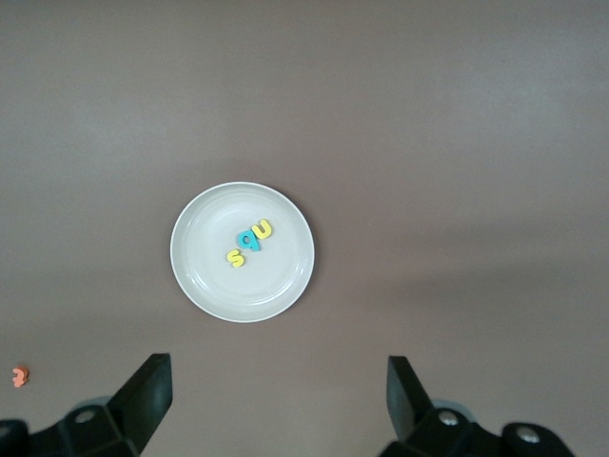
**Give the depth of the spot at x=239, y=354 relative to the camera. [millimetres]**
560 mm.

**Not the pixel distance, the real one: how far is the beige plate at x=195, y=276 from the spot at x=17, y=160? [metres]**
0.297 m.

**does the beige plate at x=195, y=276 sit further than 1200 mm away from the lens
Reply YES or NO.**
NO.

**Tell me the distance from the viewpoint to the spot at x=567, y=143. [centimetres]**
49.9 cm.

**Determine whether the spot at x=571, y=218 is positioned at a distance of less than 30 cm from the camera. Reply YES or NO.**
NO.

